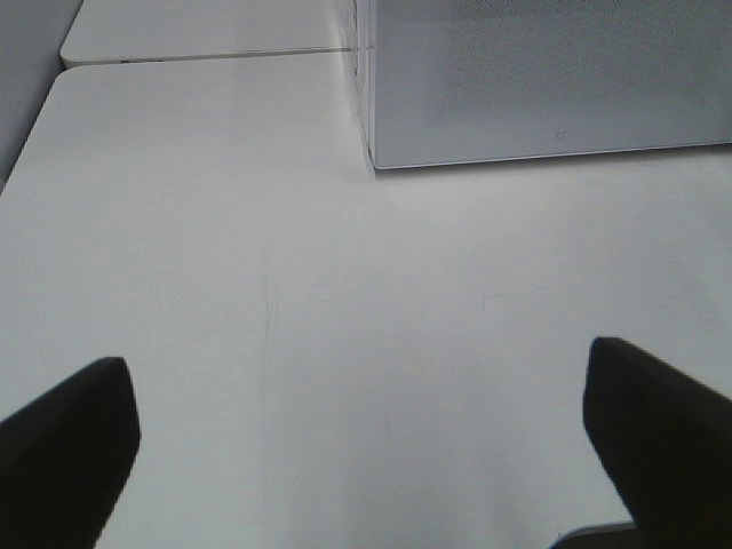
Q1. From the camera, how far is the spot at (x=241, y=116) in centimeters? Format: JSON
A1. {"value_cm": 62.1}

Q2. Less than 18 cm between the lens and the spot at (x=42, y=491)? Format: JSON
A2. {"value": true}

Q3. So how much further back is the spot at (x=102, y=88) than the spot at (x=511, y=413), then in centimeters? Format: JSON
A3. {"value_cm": 27.7}

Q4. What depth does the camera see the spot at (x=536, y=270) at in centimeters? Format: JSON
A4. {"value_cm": 46.6}

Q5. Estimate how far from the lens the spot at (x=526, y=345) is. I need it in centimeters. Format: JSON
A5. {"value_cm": 42.0}

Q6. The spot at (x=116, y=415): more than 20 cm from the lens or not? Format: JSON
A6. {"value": false}

